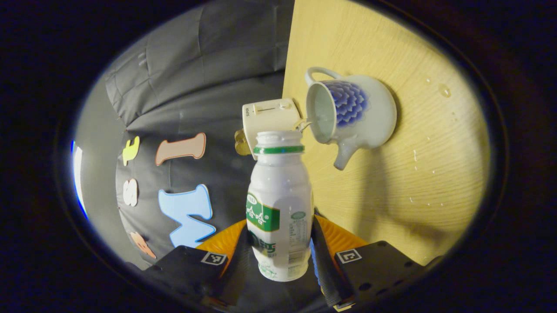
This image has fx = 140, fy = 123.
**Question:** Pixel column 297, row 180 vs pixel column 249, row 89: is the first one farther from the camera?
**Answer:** no

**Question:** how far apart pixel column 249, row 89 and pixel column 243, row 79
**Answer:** around 8.3 cm

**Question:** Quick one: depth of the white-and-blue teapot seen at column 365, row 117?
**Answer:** around 11.3 cm

